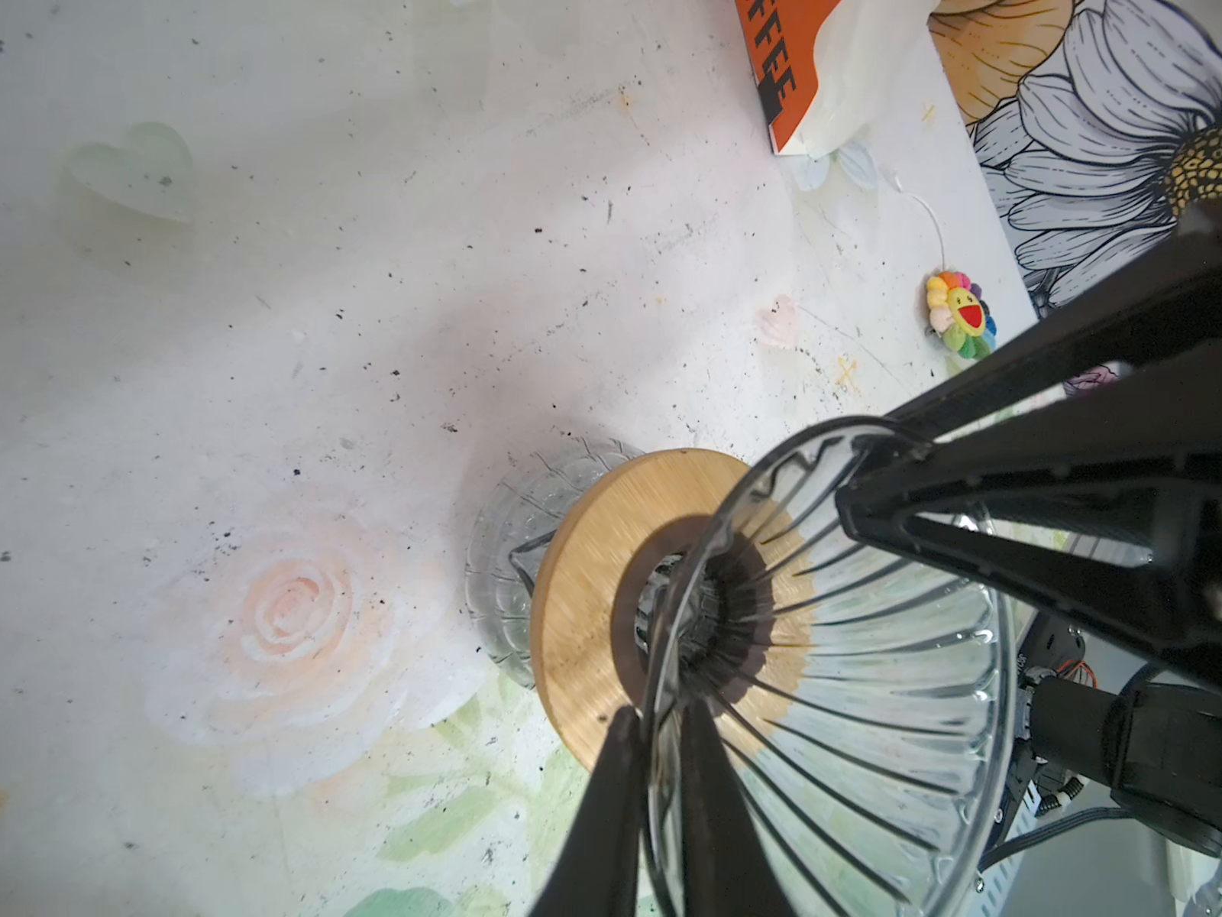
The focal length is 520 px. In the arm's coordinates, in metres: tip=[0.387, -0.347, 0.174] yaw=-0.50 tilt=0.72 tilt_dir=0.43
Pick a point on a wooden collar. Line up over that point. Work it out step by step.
Wooden collar: at (591, 596)
Spot straight below the gripper: (660, 739)
Offset right in the picture ≈ 0.007 m (as if seen from straight overhead; perspective puts the point's pixel left of the landing spot)
Offset up in the picture ≈ 0.015 m
Picture right, in the arm's axes = (cos(yaw), sin(yaw)) = (cos(-0.50), sin(-0.50)) = (0.878, -0.479)
Picture up, in the arm's axes = (-sin(yaw), cos(yaw)) = (0.479, 0.878)
Move = offset right × picture right + offset up × picture up = 0.007 × (0.878, -0.479) + 0.015 × (0.479, 0.878) = (0.013, 0.010) m
Goal = tip + move = (0.387, -0.347) + (0.013, 0.010) = (0.400, -0.337) m
Distance to move = √(0.013² + 0.010²) = 0.016 m
Lined up before the move (within 0.02 m)? 0.016 < 0.02, so yes
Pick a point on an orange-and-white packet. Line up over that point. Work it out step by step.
Orange-and-white packet: at (793, 79)
Spot straight below the gripper: (660, 739)
Offset right in the picture ≈ 0.155 m
Offset up in the picture ≈ 0.266 m
Picture right, in the arm's axes = (cos(yaw), sin(yaw)) = (cos(-0.50), sin(-0.50)) = (0.878, -0.479)
Picture up, in the arm's axes = (-sin(yaw), cos(yaw)) = (0.479, 0.878)
Move = offset right × picture right + offset up × picture up = 0.155 × (0.878, -0.479) + 0.266 × (0.479, 0.878) = (0.264, 0.159) m
Goal = tip + move = (0.387, -0.347) + (0.264, 0.159) = (0.651, -0.188) m
Distance to move = √(0.264² + 0.159²) = 0.308 m
Lined up before the move (within 0.02 m)? 0.308 ≥ 0.02, so no
